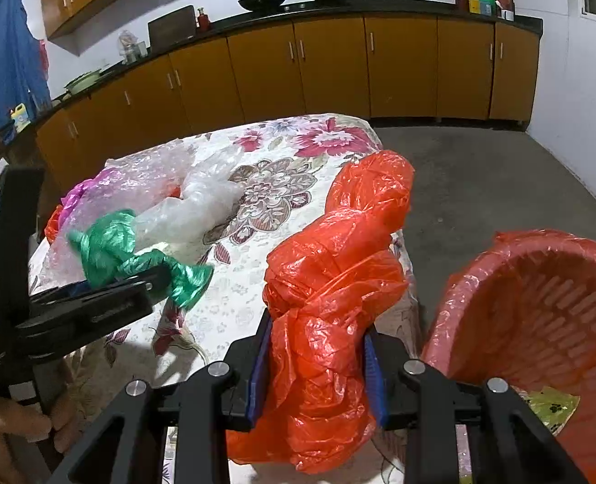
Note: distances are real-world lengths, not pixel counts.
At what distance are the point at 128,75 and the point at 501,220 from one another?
2204mm

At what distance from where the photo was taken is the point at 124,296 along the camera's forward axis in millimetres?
133

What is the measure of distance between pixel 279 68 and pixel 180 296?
1534 millimetres

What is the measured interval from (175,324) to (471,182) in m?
1.264

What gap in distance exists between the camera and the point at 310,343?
0.090 meters

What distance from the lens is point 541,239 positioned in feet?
0.592

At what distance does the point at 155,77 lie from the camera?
137.8 cm

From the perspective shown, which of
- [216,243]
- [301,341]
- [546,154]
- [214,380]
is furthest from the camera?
[546,154]

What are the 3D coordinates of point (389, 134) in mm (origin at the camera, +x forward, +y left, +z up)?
(1481, -517, 625)

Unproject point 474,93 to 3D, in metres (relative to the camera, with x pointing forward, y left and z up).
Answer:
(1.287, -1.055, 0.917)

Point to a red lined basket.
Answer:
[546,240]

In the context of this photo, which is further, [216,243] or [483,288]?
[216,243]

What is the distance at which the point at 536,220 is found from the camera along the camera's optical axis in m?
0.821

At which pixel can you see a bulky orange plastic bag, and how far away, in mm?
(341,267), 104 mm

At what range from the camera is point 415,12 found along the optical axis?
1027mm

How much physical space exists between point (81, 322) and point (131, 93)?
196.5cm

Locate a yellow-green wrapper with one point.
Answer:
(551,404)

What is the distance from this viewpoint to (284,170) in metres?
0.321

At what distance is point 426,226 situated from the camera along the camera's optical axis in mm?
918

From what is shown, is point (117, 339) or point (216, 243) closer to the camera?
point (117, 339)

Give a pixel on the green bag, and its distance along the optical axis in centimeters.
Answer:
(112, 245), 19.3 centimeters
